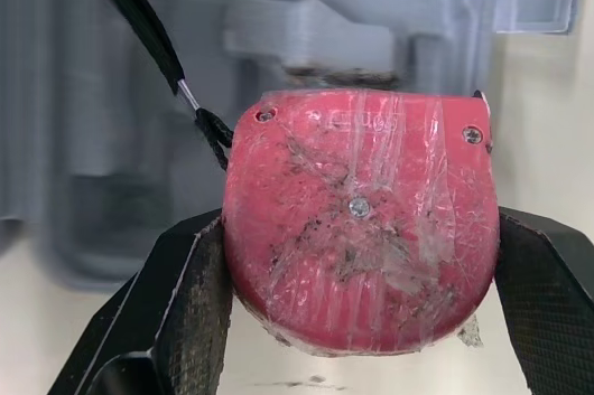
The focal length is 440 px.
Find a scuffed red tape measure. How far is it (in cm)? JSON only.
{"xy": [360, 210], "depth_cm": 8.5}
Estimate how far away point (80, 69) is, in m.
0.114
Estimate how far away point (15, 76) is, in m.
0.115
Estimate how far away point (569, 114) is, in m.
0.141
